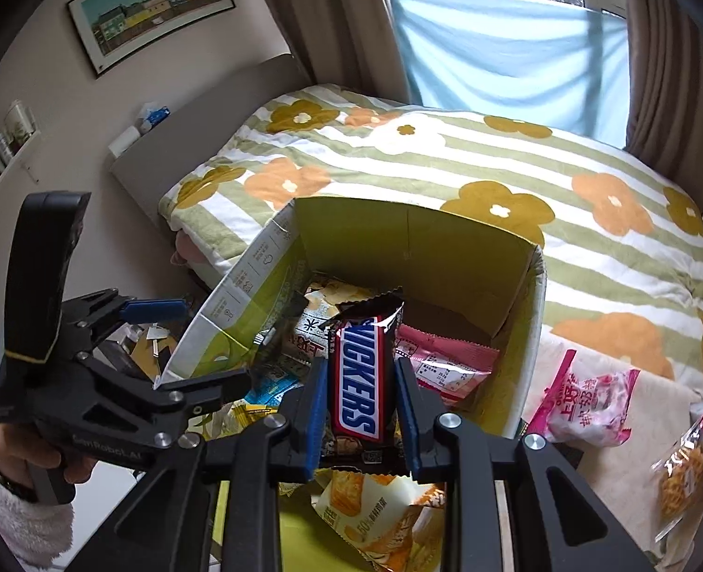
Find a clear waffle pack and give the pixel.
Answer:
(688, 470)

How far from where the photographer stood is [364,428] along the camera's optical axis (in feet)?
0.330

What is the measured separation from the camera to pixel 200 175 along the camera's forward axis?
0.935 metres

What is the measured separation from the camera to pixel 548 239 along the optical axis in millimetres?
545

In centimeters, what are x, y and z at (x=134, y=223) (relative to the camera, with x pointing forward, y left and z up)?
(88.9, 88.0, 26.0)

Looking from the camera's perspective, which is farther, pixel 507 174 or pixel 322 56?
pixel 322 56

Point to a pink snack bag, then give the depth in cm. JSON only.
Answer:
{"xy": [586, 405], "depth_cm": 18.2}

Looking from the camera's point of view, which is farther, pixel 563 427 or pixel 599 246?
pixel 599 246

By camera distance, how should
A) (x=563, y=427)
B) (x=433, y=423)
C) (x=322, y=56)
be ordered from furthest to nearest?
(x=322, y=56) → (x=563, y=427) → (x=433, y=423)

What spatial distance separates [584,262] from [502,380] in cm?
52.7

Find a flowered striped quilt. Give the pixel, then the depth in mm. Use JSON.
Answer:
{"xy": [451, 163], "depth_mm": 770}

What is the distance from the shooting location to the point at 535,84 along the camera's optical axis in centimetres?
83.5

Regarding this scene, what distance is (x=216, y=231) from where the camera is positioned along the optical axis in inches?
27.94

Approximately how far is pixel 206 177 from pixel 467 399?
41.98 inches

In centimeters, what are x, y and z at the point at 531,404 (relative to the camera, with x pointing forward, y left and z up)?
(22.9, -18.2, -11.9)

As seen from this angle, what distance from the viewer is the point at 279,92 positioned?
116.4 cm

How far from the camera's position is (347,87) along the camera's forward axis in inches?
49.49

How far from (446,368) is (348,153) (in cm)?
90.2

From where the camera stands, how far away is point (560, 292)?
1.497 feet

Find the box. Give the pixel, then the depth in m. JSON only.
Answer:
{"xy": [537, 303], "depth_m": 0.169}

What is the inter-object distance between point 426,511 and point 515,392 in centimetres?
8.9
